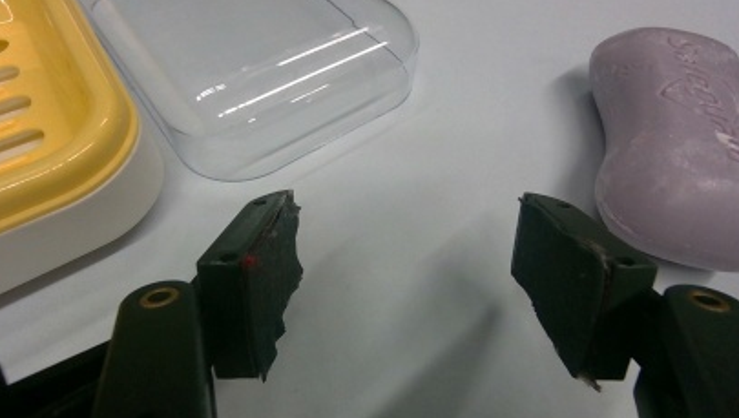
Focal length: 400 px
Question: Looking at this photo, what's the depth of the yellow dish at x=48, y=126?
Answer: Maybe 12.5 cm.

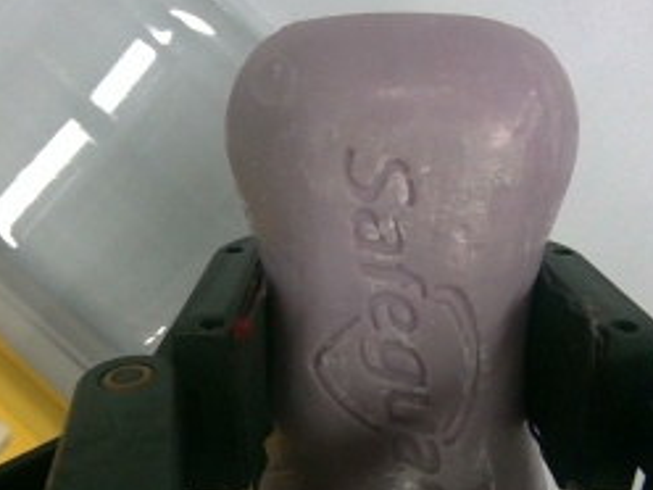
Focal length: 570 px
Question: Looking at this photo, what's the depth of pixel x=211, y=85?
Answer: Maybe 16.3 cm.

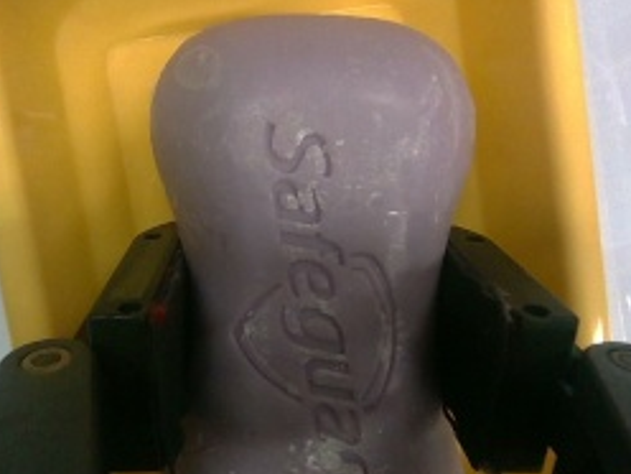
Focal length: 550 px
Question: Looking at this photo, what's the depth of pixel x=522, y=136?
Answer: Maybe 9.4 cm.

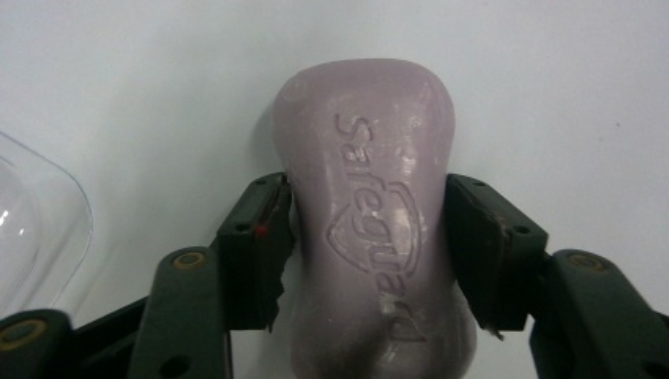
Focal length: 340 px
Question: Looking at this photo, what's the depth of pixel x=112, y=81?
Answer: Maybe 11.6 cm.

